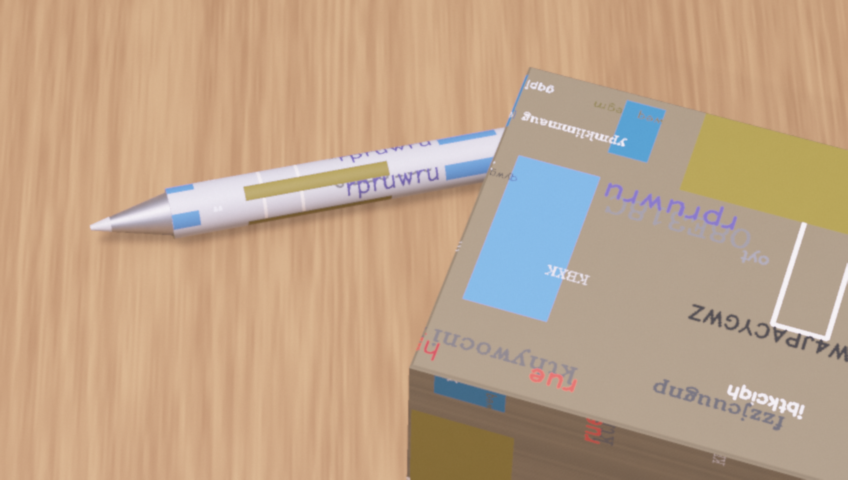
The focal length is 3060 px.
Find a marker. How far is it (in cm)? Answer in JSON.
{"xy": [311, 187], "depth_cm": 81.8}
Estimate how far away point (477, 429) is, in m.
0.74
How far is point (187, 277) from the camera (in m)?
0.82
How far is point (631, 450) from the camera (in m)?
0.73
